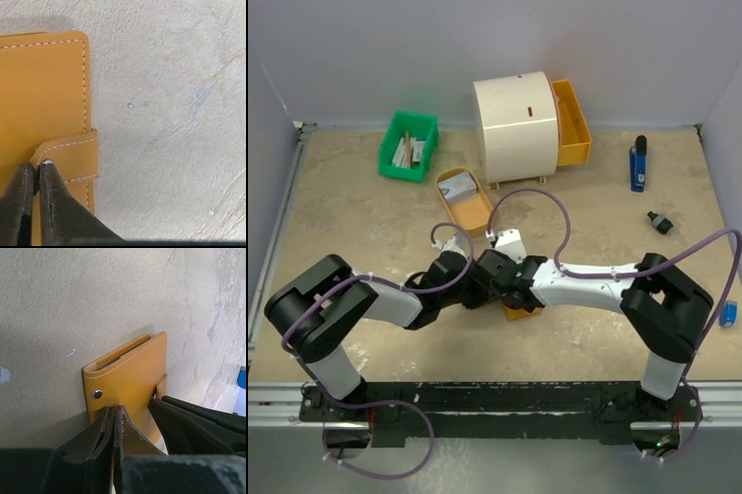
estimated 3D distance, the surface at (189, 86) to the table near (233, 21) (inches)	1.4
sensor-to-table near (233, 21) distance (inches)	7.4
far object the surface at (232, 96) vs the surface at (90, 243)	surface at (232, 96)
